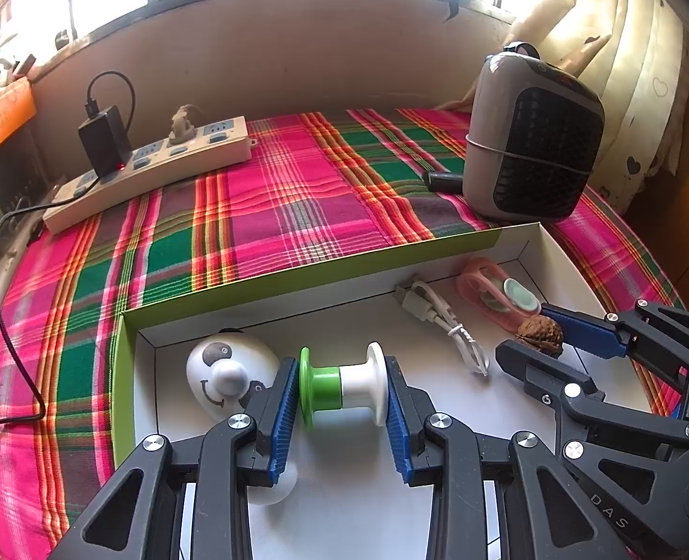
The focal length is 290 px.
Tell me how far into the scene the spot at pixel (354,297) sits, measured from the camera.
~147 millimeters.
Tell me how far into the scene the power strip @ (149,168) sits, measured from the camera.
~213 millimeters.
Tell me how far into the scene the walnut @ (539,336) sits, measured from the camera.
~118 millimeters.
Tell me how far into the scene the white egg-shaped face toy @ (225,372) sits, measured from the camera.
~101 millimeters.
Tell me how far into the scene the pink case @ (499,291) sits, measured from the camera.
~136 millimeters.
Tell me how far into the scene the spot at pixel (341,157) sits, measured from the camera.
~259 millimeters.
